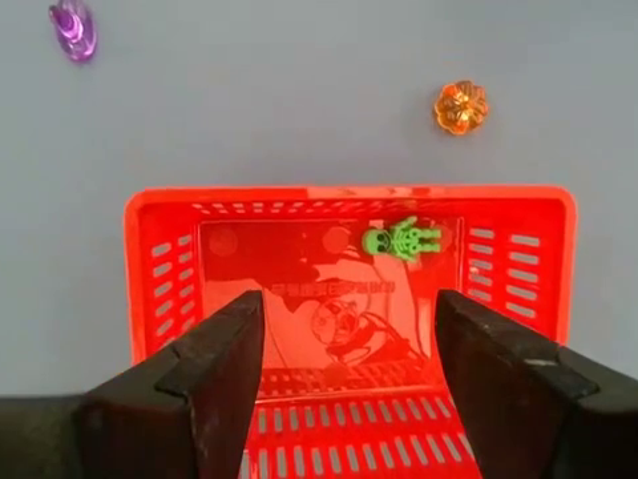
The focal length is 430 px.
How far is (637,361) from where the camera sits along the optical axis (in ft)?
0.76

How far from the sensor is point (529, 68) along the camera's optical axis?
0.679ft

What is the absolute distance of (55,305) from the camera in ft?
0.61

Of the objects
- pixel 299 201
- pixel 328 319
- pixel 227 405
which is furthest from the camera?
pixel 328 319

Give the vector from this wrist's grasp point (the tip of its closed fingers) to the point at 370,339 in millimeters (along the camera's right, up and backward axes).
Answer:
(15, -29, -96)

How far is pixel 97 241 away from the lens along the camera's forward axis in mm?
186

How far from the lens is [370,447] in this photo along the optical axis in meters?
0.18

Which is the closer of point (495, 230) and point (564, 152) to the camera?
point (495, 230)

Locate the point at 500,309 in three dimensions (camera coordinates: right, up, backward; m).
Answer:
(0.078, -0.030, -0.185)

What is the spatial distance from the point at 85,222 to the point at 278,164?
0.09 metres

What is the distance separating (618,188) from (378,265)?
13.4 cm

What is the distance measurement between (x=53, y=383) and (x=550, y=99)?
0.880 feet

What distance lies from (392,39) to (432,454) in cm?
18.0

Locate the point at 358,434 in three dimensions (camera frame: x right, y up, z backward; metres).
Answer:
(0.017, -0.083, -0.183)

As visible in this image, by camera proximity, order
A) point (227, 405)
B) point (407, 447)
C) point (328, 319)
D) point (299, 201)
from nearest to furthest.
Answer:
point (227, 405)
point (299, 201)
point (407, 447)
point (328, 319)

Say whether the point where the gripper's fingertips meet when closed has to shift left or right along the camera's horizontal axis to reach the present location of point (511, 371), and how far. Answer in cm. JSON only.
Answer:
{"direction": "right", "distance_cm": 2.4}

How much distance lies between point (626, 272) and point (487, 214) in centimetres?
10.4

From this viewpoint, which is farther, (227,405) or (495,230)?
(495,230)

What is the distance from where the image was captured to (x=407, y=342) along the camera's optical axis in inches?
8.17

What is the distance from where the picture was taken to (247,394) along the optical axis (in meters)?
0.08

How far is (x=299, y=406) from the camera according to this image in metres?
0.20

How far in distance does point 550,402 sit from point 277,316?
143 millimetres

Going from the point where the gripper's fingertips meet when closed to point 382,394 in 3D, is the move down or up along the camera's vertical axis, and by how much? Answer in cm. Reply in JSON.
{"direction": "down", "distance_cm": 5.6}

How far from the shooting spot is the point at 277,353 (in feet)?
0.65

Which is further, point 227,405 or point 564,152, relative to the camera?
point 564,152

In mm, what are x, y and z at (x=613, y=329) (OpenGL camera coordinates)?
(156, -48, -229)

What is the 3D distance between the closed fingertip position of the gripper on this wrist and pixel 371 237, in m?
0.08
